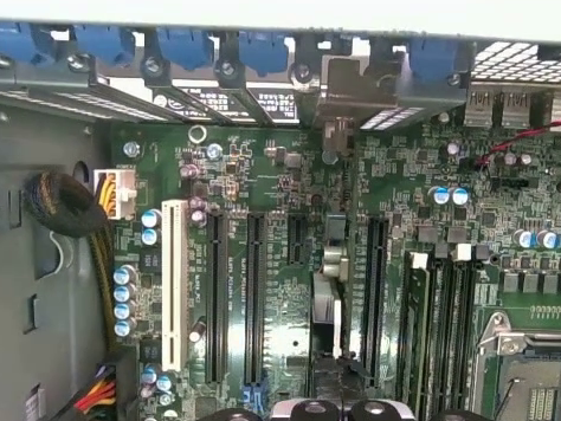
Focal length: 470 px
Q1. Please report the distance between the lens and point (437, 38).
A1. 8.5 cm

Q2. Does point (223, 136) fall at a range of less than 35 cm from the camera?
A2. yes

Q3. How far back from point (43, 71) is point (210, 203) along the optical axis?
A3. 11.1 cm

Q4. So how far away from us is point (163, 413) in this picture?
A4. 25.1 cm

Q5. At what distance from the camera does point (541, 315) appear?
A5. 23.5 cm

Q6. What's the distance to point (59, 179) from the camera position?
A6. 19.2 cm

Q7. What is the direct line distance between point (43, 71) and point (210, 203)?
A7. 12.0 cm

